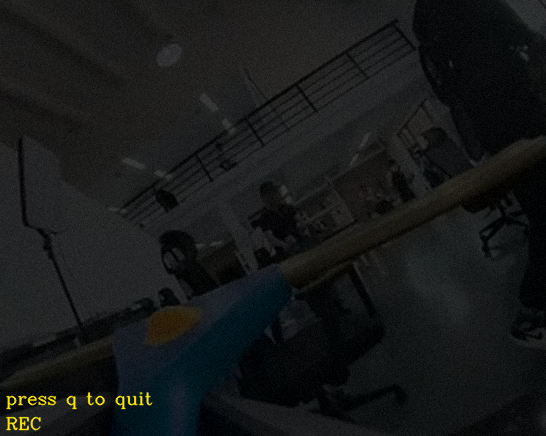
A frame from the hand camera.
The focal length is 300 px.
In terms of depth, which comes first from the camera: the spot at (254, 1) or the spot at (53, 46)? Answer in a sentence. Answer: The spot at (53, 46) is the nearer one.
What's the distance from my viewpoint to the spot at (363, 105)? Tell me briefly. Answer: Depth: 6.22 m.
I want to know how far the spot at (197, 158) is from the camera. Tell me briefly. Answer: About 6.73 m.
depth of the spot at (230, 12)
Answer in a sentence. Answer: Its depth is about 6.28 m.
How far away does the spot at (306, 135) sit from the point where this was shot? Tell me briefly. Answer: About 6.23 m.
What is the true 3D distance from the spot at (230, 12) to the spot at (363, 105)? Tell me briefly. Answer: Straight line: 3.42 m.
